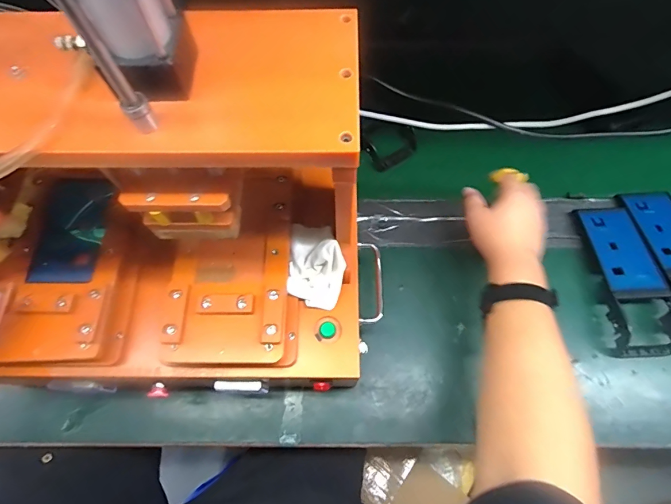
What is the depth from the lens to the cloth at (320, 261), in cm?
42.4
